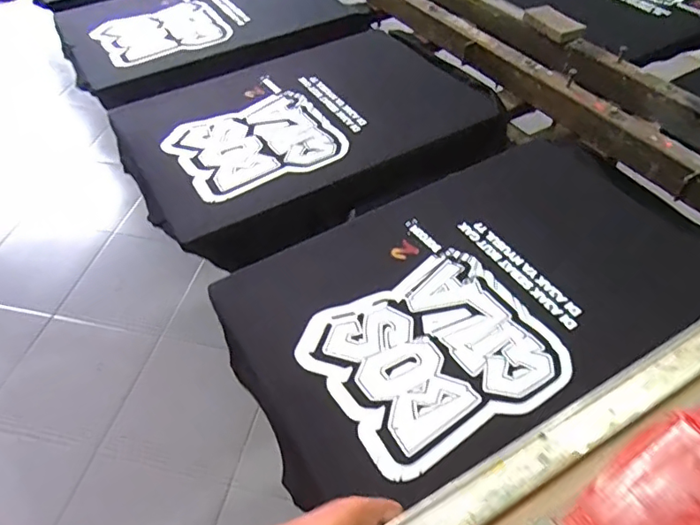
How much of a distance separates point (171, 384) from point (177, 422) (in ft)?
0.38

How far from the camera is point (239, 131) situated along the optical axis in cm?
91.1

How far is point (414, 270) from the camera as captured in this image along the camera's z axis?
0.70m

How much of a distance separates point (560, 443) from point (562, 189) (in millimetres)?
457

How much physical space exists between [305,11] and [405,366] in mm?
978

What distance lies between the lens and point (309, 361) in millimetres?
617

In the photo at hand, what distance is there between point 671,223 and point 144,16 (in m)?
1.12

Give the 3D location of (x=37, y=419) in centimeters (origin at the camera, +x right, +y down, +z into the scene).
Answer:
(-94.3, 47.3, 158.8)

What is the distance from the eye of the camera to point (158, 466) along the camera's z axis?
1.44m

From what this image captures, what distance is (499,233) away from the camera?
2.434ft

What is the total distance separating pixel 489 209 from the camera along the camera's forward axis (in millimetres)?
768

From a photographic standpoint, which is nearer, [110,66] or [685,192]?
[685,192]

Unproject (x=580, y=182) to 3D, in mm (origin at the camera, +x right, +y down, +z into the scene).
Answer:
(349, -121, 797)

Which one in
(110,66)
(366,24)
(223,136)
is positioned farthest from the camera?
(366,24)

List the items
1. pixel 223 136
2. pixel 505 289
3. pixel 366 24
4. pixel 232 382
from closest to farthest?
1. pixel 505 289
2. pixel 223 136
3. pixel 366 24
4. pixel 232 382

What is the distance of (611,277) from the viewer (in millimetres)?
697

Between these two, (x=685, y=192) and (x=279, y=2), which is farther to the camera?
(x=279, y=2)

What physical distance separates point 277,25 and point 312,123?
1.390ft

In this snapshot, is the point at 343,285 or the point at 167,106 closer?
the point at 343,285

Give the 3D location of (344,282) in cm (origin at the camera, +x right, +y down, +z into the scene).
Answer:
(-0.7, 2.6, 68.6)

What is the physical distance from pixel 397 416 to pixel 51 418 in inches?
56.51

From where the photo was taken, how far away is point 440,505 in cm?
41.8

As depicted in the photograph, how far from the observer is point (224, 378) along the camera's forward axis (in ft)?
5.06
